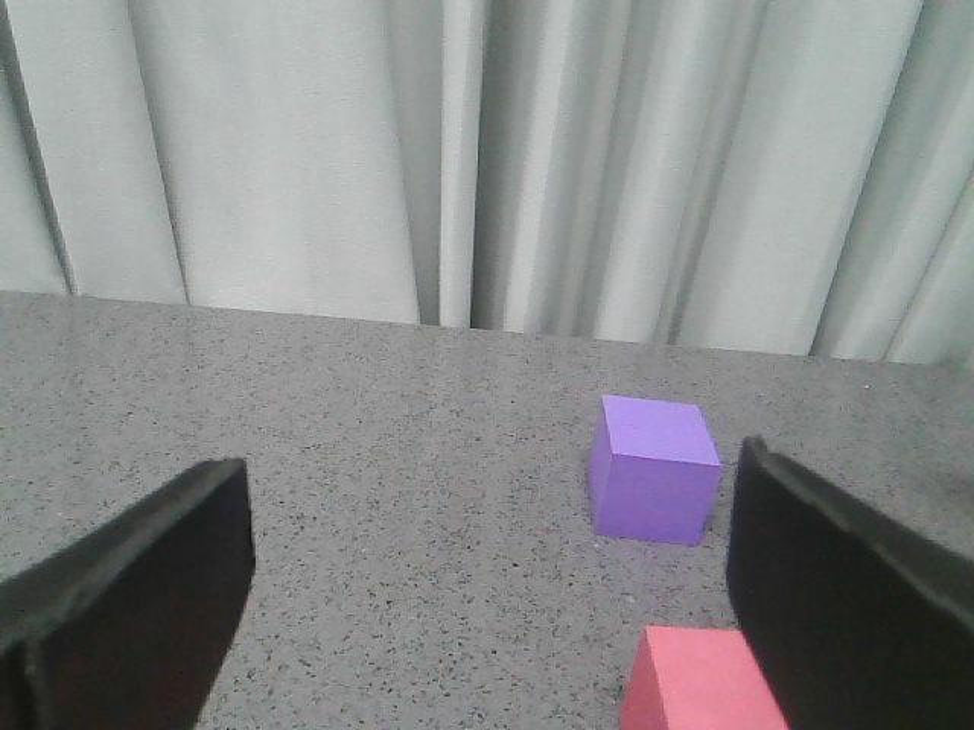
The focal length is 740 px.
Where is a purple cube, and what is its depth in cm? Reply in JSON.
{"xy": [655, 463], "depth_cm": 41.4}
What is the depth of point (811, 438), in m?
0.555
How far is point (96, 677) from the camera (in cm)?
6.6
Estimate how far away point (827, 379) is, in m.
0.636
